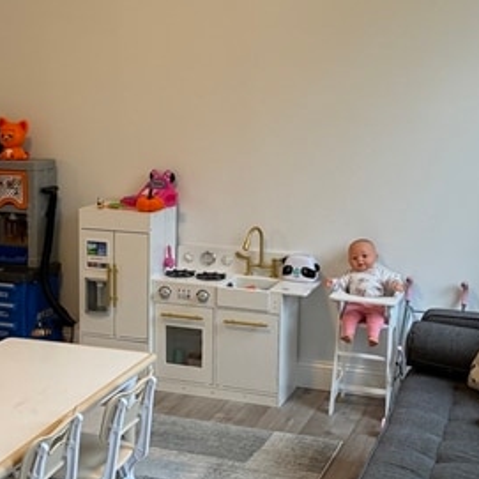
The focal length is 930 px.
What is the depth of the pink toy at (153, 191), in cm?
473.4
